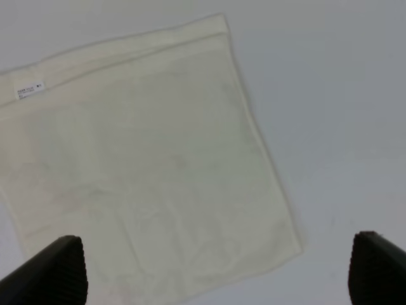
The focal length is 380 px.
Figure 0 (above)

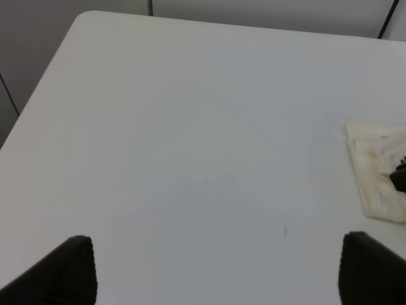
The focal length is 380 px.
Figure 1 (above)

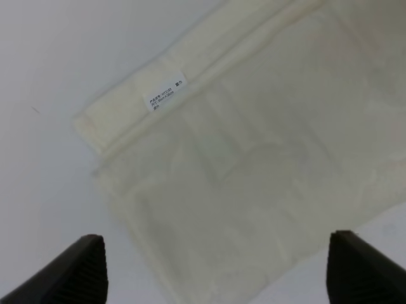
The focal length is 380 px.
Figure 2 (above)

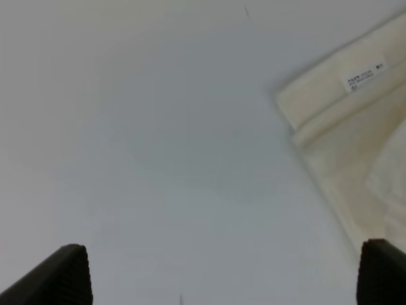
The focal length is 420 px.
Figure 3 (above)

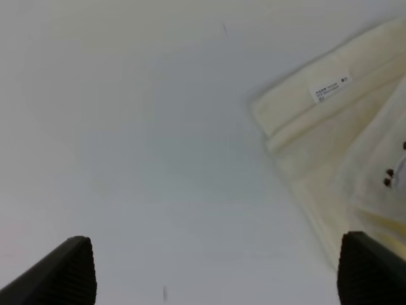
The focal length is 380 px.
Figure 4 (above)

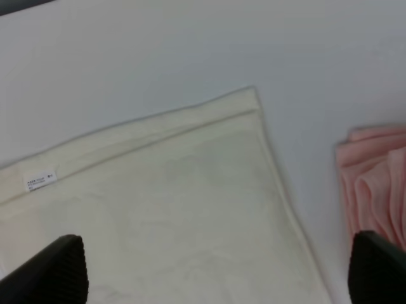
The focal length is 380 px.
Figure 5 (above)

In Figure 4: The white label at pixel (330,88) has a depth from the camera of 26.1 cm.
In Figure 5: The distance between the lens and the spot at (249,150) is 31.8 cm.
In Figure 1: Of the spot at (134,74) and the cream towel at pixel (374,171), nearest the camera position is the cream towel at pixel (374,171).
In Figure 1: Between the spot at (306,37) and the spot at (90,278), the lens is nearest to the spot at (90,278).
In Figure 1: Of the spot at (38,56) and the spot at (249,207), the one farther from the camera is the spot at (38,56).
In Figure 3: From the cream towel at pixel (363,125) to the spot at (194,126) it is 10.3 cm.
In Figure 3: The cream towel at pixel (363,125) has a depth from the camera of 25.6 cm.
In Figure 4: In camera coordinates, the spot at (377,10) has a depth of 25.2 cm.
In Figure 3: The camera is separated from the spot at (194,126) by 25.8 cm.
